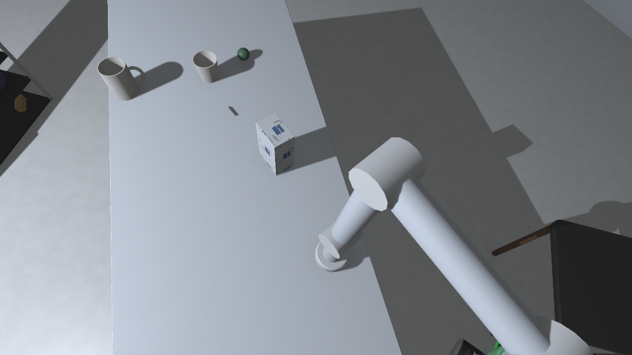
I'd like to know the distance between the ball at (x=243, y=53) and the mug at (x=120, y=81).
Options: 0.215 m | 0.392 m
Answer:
0.392 m
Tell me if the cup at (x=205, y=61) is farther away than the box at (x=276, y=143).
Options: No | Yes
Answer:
Yes
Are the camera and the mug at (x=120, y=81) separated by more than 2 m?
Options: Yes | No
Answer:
No
